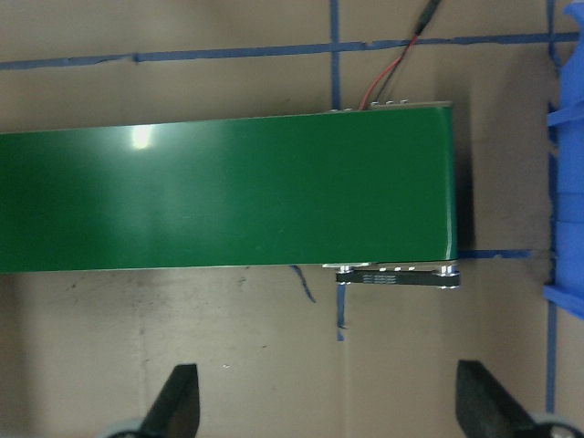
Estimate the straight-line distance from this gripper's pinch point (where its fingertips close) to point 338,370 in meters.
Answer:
0.370

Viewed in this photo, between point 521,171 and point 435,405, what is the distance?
11.38 inches

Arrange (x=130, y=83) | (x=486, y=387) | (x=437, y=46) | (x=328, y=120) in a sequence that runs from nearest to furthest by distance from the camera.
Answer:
(x=486, y=387), (x=328, y=120), (x=437, y=46), (x=130, y=83)

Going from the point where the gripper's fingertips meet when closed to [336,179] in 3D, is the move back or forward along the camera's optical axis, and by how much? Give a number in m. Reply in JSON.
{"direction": "forward", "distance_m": 0.263}

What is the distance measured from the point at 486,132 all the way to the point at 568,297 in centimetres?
19.2

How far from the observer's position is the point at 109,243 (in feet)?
1.465

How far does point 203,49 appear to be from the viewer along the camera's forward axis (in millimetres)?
495

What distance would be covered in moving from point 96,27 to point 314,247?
1.213 ft

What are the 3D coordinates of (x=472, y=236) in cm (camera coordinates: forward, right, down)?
(48.4, 20.3, 2.0)

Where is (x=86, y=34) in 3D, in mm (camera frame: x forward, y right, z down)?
(504, -248, -221)

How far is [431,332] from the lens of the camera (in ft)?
1.626

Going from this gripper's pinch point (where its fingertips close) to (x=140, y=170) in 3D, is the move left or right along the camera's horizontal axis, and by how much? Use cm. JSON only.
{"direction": "left", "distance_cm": 17.1}

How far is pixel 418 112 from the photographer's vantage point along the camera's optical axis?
411 millimetres

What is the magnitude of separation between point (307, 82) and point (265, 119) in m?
0.096

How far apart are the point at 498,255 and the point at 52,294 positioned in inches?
21.25

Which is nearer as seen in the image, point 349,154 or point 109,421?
point 349,154

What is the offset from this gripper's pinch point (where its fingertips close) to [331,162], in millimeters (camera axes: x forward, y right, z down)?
(262, 26, -114)

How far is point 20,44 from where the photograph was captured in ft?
1.677

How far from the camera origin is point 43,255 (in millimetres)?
453

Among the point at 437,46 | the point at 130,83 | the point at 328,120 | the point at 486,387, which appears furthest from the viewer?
the point at 130,83

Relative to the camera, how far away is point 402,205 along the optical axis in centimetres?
41.9

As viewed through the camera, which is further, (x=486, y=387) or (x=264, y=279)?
(x=264, y=279)

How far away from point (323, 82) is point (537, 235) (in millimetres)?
299

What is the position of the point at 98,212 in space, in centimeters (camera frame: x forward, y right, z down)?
(44.6, -20.6, -0.7)

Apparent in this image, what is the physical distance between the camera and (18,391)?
0.541 meters

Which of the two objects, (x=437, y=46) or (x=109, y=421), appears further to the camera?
(x=109, y=421)

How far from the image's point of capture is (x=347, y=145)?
419 millimetres
